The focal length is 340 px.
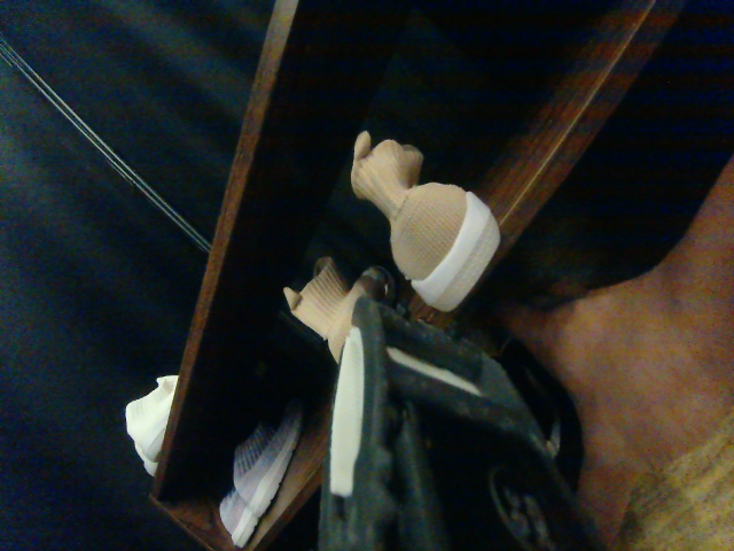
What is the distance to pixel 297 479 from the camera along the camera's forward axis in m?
0.311
